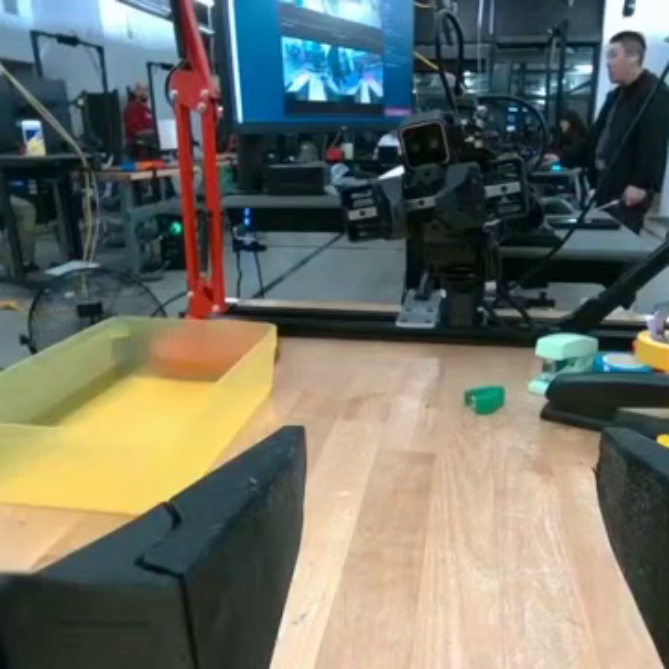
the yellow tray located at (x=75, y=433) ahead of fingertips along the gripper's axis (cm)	25.1
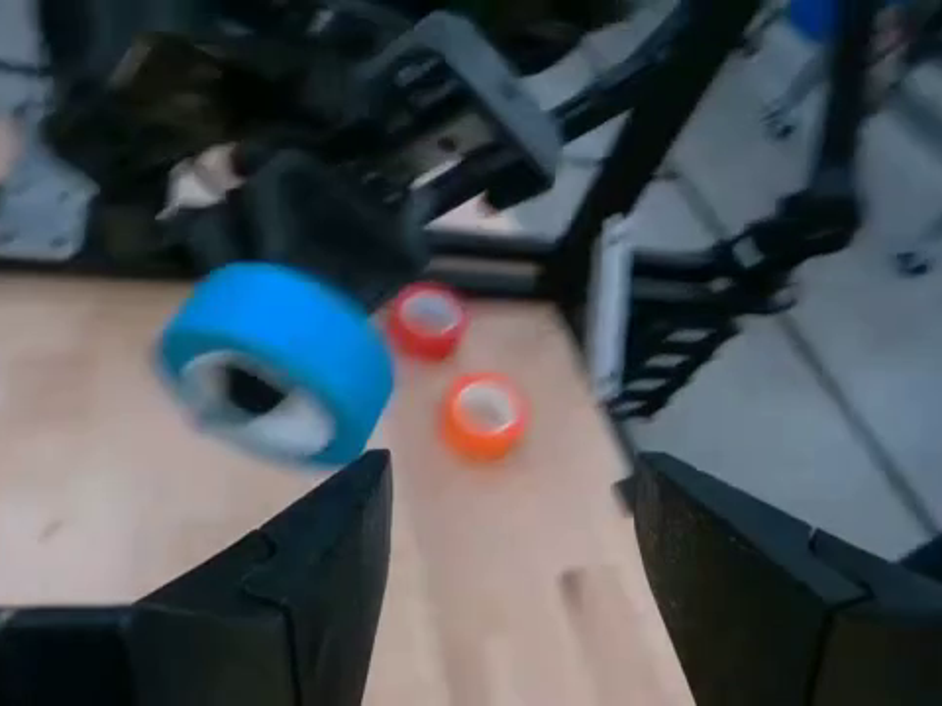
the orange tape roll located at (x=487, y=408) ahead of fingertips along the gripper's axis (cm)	32.4
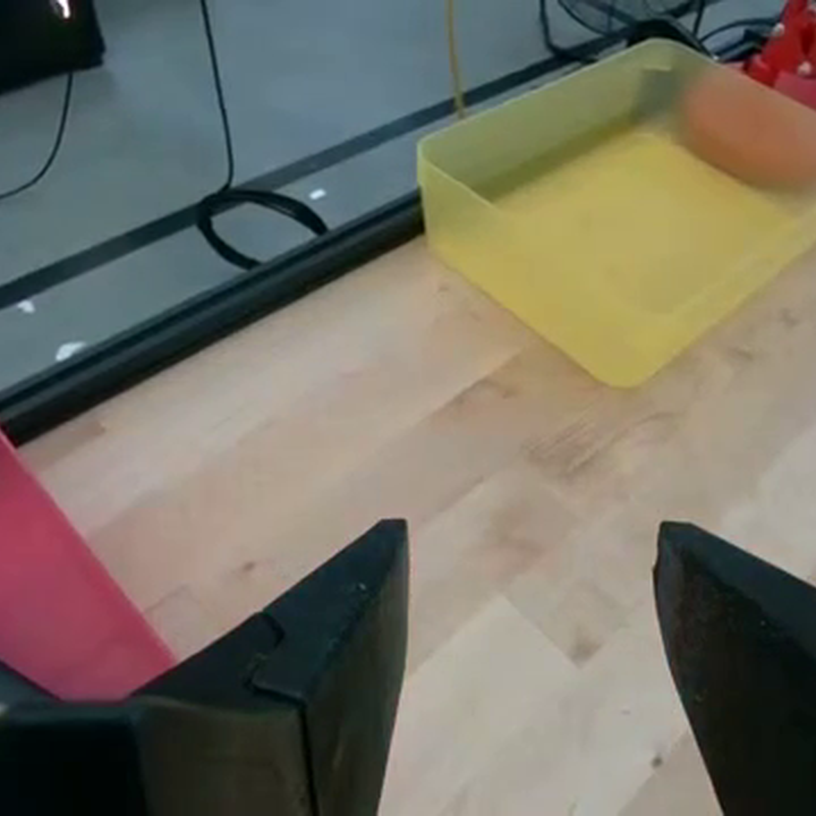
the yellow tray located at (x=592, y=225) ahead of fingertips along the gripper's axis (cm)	41.8
